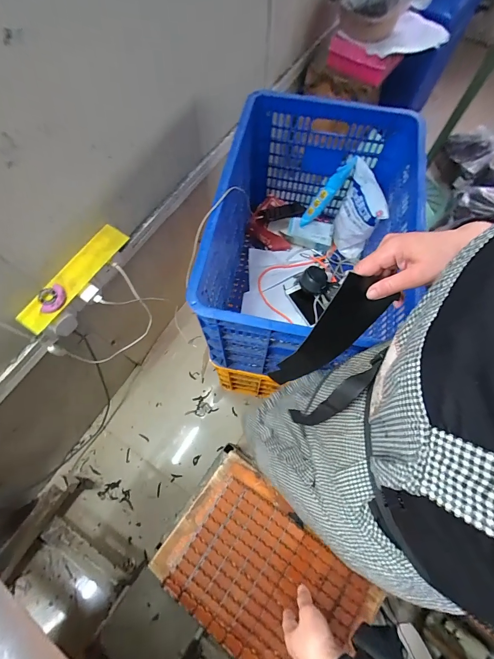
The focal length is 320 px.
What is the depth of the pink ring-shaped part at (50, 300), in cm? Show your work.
Edges: (53, 285), (53, 313)
True size ≈ 6.0 cm
Size in the image = 313 - 285 = 28 px
Distance from the camera = focal length × true size / size in the image = 320 × 6.0 / 28 = 68.6 cm
